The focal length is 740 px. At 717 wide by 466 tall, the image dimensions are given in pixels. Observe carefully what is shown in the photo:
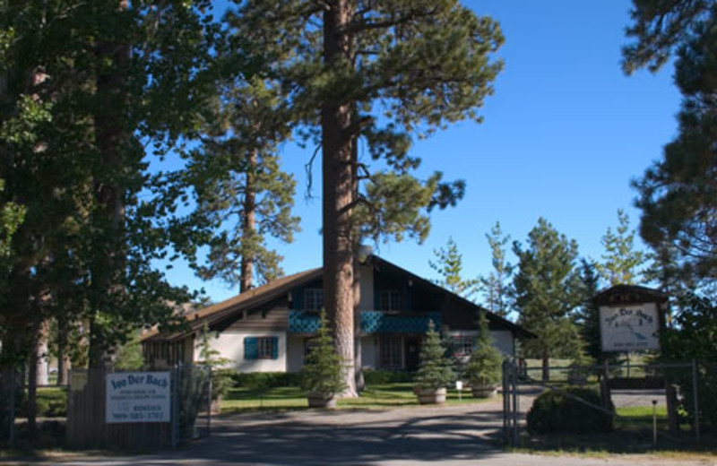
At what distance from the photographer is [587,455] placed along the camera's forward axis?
13.0 m

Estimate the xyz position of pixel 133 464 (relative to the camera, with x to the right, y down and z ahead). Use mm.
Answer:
(-3891, 4015, 12836)

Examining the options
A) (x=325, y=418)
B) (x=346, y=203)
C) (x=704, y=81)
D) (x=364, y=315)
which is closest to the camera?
(x=704, y=81)

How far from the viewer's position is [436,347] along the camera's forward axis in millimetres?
24656

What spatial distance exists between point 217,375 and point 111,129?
9480 mm

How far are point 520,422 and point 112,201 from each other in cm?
1144

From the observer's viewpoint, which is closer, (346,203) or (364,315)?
(346,203)

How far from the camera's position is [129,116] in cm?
1630

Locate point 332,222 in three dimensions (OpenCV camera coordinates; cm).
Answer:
(-92, -36, 2591)

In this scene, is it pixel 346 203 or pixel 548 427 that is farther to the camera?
pixel 346 203

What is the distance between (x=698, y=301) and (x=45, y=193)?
14.0m

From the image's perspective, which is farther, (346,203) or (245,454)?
(346,203)

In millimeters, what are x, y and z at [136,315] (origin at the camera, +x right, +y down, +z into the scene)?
(-4740, 1772, 15828)

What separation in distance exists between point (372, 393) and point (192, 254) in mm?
15376

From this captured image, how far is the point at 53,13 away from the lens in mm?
15328

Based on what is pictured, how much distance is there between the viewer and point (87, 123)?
54.6 feet

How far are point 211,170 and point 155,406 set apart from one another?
5.11 m

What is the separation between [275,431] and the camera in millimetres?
18031

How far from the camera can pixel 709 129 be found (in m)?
13.4

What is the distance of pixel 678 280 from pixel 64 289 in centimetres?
1246

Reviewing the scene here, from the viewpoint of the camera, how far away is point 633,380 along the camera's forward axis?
54.1ft

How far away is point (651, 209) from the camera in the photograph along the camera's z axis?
554 inches

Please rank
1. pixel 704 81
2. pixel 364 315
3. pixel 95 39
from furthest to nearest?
pixel 364 315 > pixel 95 39 > pixel 704 81
